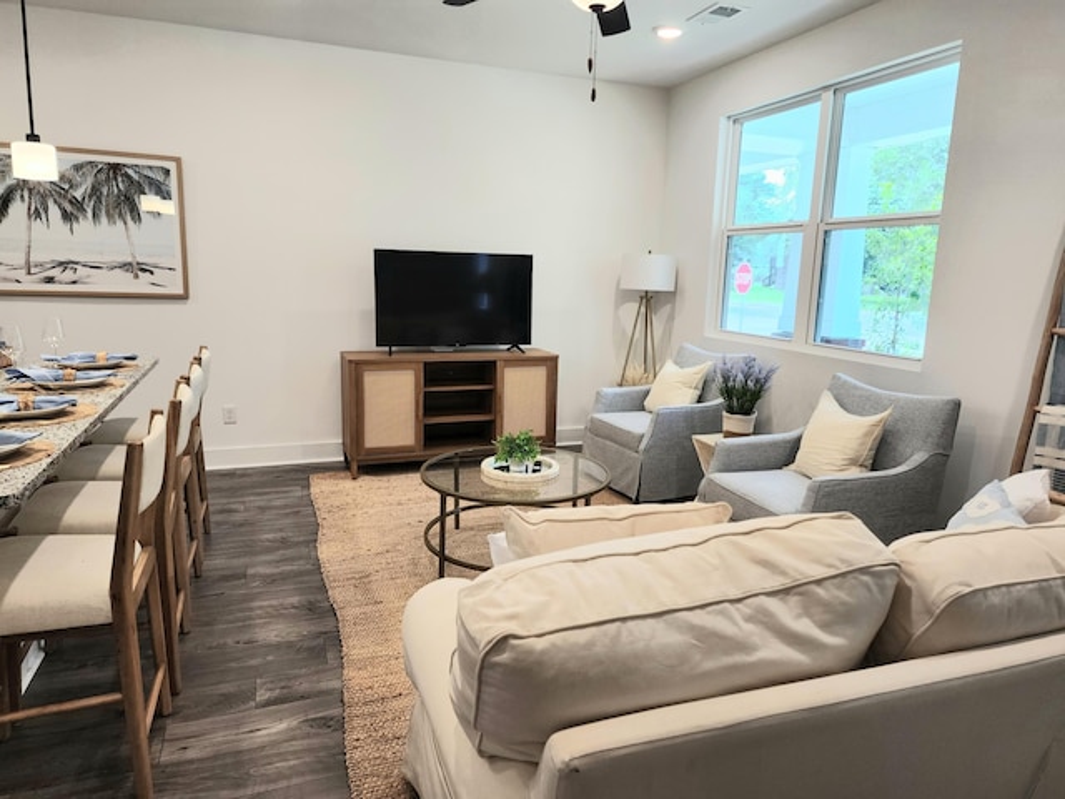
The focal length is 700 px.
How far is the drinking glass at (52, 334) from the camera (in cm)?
293.5
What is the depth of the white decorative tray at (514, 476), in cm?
304.7
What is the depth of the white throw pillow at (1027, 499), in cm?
209.2
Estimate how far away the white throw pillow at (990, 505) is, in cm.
208.4
